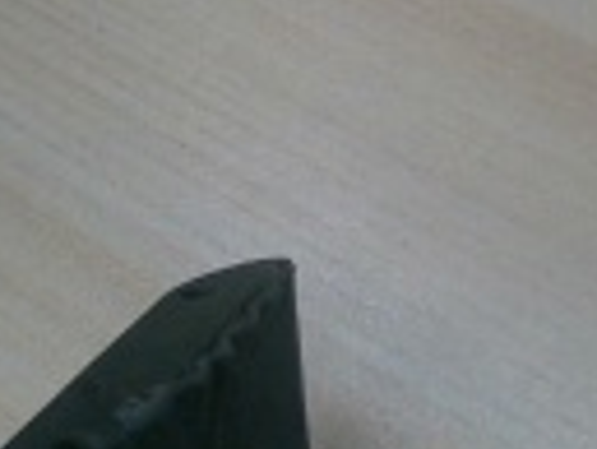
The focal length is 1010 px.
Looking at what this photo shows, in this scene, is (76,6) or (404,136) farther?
(76,6)

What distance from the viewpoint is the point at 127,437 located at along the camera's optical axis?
6.6cm

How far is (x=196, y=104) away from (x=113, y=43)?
0.016 metres

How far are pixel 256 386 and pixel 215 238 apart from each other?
0.044 metres

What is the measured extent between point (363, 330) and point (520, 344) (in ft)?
0.058

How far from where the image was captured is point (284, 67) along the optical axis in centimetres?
13.6

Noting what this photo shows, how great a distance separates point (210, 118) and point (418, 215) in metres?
0.031

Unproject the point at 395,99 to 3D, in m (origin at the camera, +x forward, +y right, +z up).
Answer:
(0.130, 0.013, 0.016)

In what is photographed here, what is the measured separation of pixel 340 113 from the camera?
13.0cm

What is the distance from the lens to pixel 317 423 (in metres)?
0.110

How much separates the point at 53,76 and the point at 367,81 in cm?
4.1

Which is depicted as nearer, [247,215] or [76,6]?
[247,215]

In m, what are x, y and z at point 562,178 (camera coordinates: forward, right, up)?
(0.118, 0.031, 0.006)

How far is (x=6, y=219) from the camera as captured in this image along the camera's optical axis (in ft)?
0.434

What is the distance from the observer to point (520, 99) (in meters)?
0.125

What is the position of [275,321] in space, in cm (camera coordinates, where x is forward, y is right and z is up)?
(8.7, -0.2, -0.8)

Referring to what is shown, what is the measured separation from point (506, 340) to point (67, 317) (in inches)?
1.95

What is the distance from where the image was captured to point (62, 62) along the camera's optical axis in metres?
0.144

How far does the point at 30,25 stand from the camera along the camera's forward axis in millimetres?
149

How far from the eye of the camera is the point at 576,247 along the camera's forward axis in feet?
0.371
